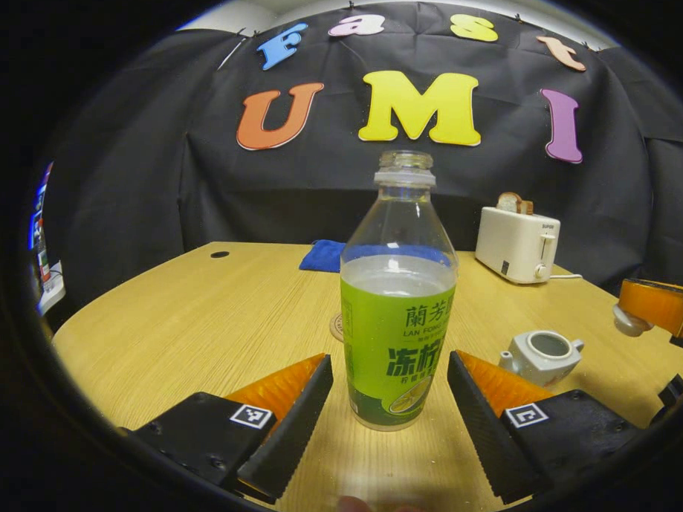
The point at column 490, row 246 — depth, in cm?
around 44 cm
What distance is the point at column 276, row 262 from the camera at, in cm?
around 52 cm
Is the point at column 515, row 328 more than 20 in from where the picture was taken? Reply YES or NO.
NO
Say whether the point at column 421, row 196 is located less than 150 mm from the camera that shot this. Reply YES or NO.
YES
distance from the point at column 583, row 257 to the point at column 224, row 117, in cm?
around 131 cm
